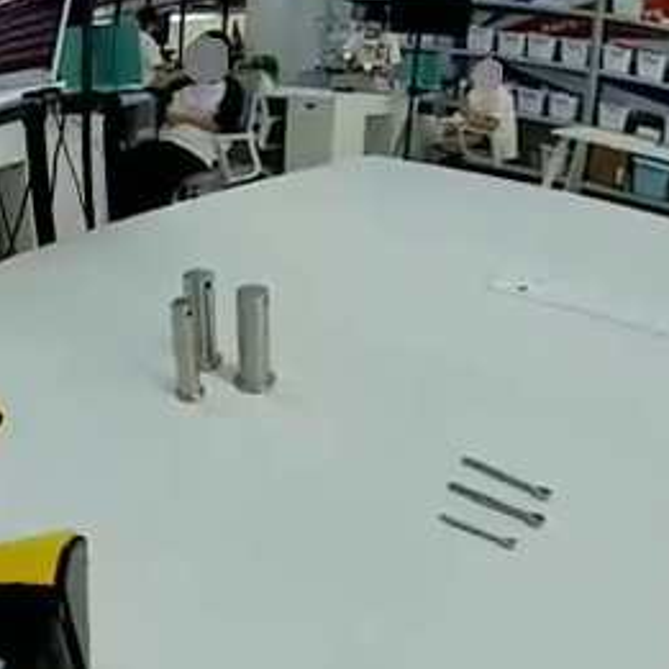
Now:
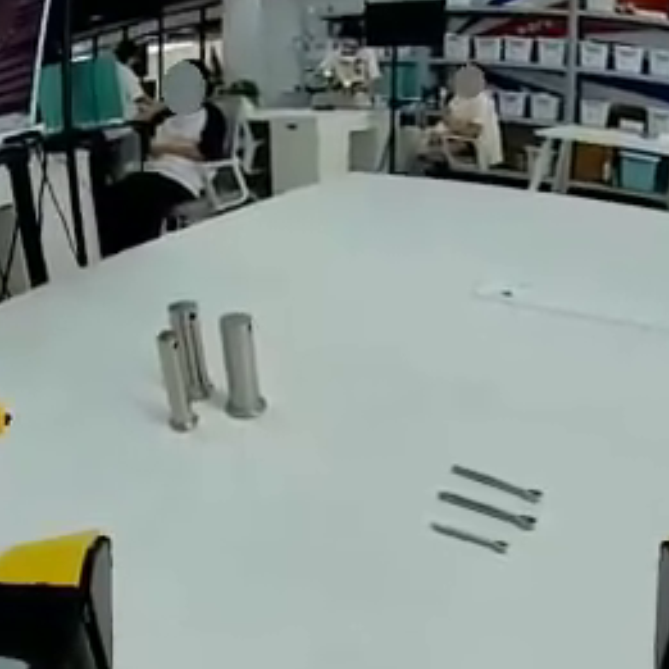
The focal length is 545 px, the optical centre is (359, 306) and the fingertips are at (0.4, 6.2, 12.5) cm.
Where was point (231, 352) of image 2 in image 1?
[245, 324]
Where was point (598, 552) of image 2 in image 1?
[607, 555]
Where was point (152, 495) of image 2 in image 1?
[156, 469]
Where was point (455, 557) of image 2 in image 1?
[462, 551]
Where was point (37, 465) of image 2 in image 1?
[37, 431]
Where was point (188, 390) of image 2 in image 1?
[197, 361]
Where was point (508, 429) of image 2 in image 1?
[519, 422]
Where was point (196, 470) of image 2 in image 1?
[202, 444]
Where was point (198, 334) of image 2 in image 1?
[212, 304]
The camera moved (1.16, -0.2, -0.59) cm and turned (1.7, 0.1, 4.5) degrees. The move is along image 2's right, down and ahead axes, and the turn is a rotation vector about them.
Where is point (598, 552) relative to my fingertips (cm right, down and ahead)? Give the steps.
Match in image 1: (607, 555)
Lens distortion: too large to triangulate
Depth ≈ 22.5 cm
Right of the camera ≈ 11.5 cm
Down from the camera ≈ 11.8 cm
Offset = (right, down, depth) - fingertips = (11.5, 11.8, 22.5) - (0.4, 6.2, 12.5) = (11.1, 5.6, 10.0) cm
Between the fingers? no
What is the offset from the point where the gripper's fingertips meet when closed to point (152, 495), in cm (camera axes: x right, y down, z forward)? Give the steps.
Match in image 1: (156, 469)
Lens distortion: too large to triangulate
Depth ≈ 26.4 cm
Right of the camera ≈ -11.1 cm
Down from the camera ≈ 10.1 cm
Offset = (right, down, depth) - fingertips = (-11.1, 10.1, 26.4) - (0.4, 6.2, 12.5) = (-11.5, 3.9, 13.9) cm
Between the fingers? no
